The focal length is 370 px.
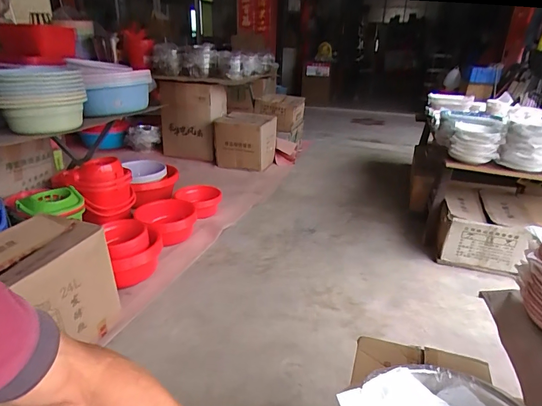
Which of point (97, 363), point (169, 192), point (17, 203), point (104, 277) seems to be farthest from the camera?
point (169, 192)

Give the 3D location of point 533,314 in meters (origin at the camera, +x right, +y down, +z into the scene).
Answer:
(0.511, 0.217, 0.709)

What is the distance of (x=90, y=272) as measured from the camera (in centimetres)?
130.1

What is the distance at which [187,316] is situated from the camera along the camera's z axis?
154.3 cm

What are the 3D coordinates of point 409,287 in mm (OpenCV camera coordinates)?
(657, 404, 1740)

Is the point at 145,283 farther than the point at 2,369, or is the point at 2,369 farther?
the point at 145,283

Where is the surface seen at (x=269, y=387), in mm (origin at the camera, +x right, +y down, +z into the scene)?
(-6, 589, 1179)

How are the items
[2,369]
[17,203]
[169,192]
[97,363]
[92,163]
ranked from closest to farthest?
[2,369] → [97,363] → [17,203] → [92,163] → [169,192]

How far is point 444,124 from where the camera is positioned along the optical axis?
1991mm

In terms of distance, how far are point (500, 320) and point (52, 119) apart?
1427 mm

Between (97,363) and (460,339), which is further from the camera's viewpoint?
(460,339)

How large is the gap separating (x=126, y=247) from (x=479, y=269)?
1.676m

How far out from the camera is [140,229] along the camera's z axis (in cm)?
164.6

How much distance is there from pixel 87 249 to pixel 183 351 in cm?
49.8

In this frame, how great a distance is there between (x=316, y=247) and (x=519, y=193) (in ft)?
4.124

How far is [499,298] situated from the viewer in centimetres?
84.2

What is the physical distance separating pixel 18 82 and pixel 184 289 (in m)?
1.027

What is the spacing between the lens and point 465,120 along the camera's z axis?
1.981 metres

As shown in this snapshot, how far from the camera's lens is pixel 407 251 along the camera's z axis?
2.078 m

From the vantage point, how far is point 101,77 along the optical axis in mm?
1415

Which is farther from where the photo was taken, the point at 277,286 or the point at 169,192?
the point at 169,192

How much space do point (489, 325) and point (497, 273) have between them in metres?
0.385

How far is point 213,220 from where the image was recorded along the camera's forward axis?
223.1cm
